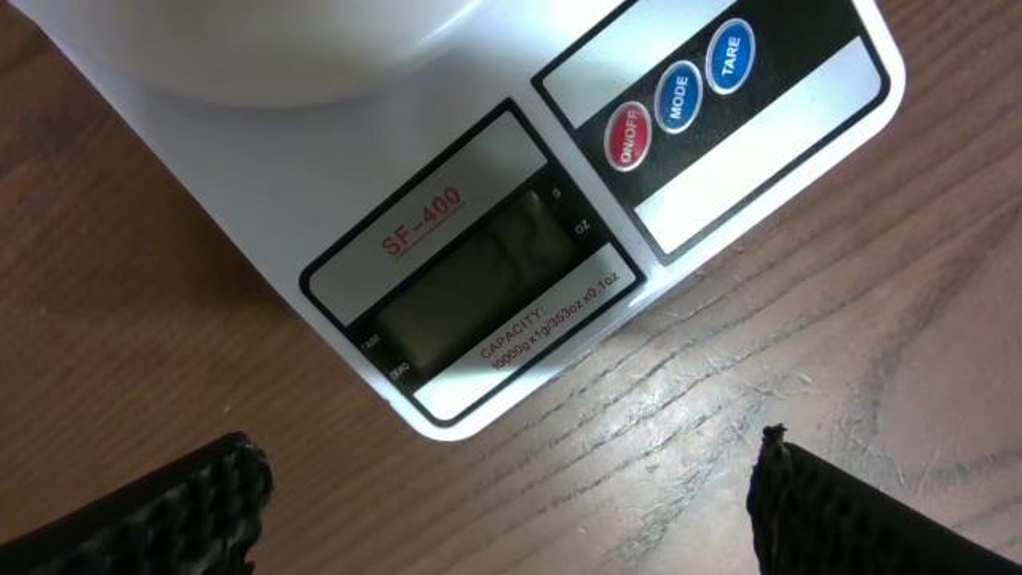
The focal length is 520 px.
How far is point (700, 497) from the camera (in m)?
0.161
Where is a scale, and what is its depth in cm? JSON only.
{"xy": [470, 210], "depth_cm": 12.4}
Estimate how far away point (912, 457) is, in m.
0.158
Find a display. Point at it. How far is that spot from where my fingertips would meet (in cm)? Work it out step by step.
Where the fingertips would meet: pixel (509, 471), depth ≈ 9.5 cm
Display: pixel (516, 256), depth ≈ 12.9 cm
Ahead = object depth − fingertip depth = 12.9 − 9.5 = 3.4 cm
Right of the fingertips ≈ 0.2 cm
Down from the fingertips ≈ -4.2 cm
Total distance = √(ahead² + right² + down²) = √(3.4² + 0.2² + (-4.2)²) = 5.4 cm
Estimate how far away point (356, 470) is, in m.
0.161
